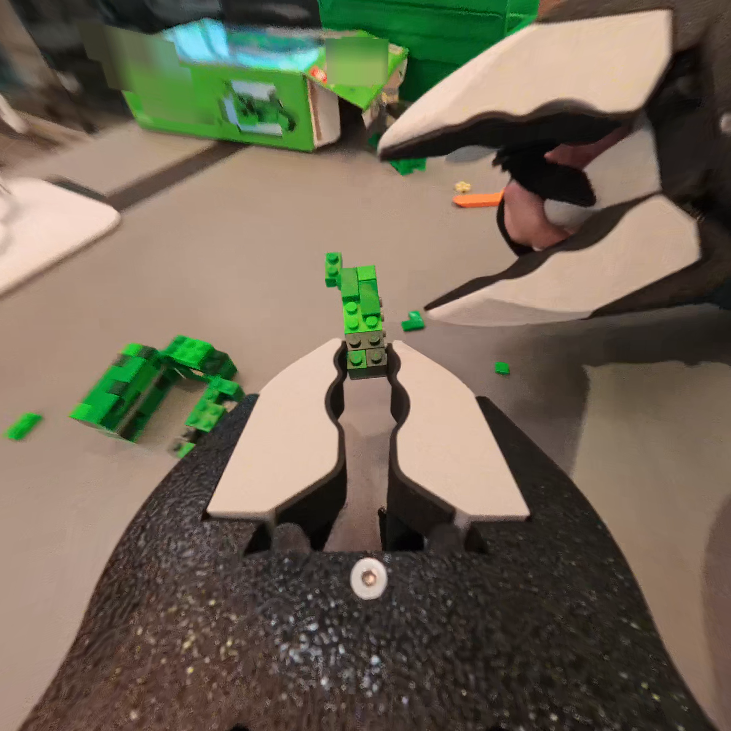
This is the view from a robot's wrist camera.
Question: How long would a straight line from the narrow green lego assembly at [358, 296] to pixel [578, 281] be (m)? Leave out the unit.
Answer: 0.080

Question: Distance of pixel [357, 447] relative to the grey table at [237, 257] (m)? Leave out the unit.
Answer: 0.206

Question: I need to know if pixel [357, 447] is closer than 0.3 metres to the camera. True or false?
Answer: true

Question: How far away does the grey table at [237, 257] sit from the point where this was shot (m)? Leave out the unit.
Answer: 0.275

